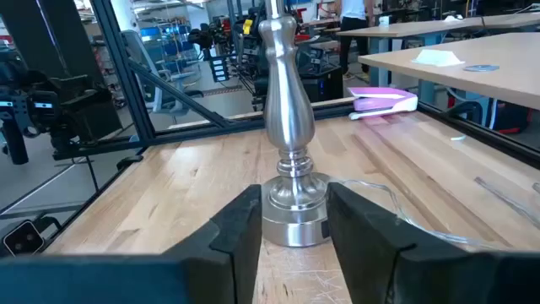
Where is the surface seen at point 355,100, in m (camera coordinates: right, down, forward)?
(0.223, -0.133, 0.692)

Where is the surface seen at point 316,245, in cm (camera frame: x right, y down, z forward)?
(5.7, 10.8, 31.6)

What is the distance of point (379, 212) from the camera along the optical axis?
7.8 centimetres

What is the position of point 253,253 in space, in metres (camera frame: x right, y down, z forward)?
(-0.004, 0.029, 0.078)

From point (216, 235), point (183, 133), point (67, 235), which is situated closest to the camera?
point (216, 235)

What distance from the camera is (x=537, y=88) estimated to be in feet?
1.65

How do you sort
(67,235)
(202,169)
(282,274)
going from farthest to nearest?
(202,169) > (67,235) > (282,274)

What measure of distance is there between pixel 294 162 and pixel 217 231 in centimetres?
26.4

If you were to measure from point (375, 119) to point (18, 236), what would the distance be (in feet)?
2.27

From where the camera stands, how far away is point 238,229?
0.220 feet

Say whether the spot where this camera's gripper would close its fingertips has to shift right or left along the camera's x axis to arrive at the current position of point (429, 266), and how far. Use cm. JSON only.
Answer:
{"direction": "right", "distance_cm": 1.9}

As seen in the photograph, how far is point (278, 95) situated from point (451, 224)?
0.837ft

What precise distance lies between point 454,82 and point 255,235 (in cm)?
76.2

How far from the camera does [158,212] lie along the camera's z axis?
443 millimetres

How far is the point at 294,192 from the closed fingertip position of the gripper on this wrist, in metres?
0.23

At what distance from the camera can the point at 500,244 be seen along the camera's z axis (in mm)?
286

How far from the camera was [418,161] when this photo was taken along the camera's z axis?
0.47m

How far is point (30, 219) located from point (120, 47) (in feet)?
1.46

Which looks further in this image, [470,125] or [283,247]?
[470,125]

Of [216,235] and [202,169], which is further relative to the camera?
[202,169]

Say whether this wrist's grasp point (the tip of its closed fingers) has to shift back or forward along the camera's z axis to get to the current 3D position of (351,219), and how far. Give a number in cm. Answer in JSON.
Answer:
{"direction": "back", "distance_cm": 2.8}

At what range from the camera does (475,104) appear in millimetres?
564

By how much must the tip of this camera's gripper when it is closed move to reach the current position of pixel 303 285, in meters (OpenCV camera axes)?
(0.025, 0.114, 0.163)

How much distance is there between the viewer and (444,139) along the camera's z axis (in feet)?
1.70

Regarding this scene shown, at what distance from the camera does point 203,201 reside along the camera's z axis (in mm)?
453

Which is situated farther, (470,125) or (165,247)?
(470,125)

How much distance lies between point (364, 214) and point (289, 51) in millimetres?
246
